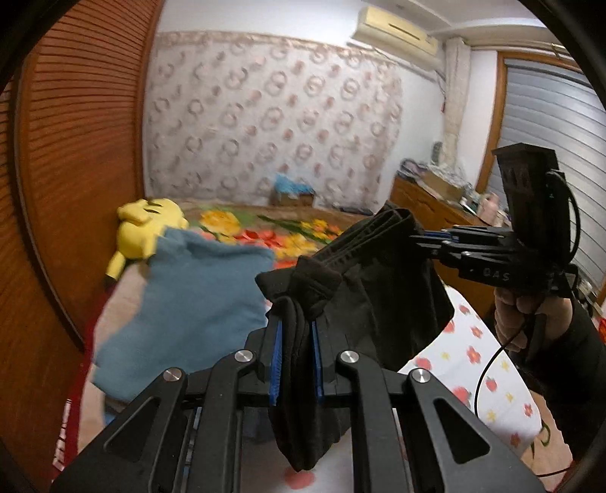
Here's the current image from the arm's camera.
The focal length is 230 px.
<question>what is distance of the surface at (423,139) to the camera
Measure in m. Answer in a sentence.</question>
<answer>The camera sees the surface at (423,139) at a depth of 1.892 meters.</answer>
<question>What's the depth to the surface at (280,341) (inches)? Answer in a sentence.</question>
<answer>The distance between the lens and the surface at (280,341) is 3.7 inches.</answer>
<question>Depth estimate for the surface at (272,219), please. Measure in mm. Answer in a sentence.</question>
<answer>The surface at (272,219) has a depth from the camera of 1252 millimeters.</answer>
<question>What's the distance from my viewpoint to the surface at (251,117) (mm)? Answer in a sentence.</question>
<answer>The distance between the lens and the surface at (251,117) is 1594 millimeters.</answer>
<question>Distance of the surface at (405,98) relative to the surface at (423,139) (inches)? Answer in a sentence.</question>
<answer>Between the surface at (423,139) and the surface at (405,98), the distance is 18.2 inches.</answer>
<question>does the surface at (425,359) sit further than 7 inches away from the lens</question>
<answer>Yes.</answer>
